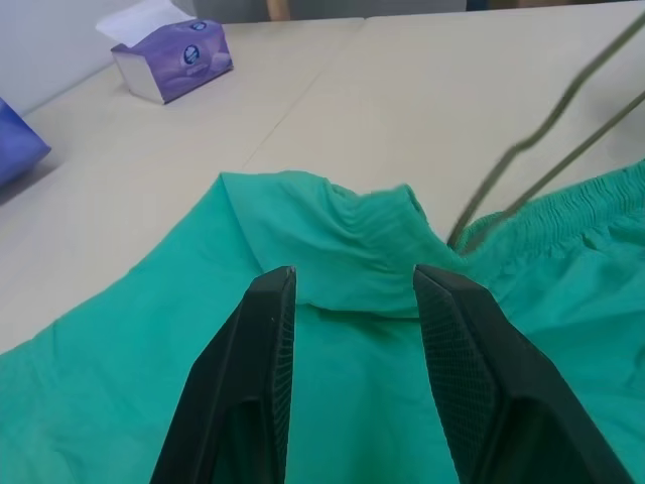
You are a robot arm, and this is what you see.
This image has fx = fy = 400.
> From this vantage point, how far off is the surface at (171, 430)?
0.059 metres
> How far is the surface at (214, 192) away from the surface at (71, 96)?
0.433 metres
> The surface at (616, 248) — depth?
0.192 metres
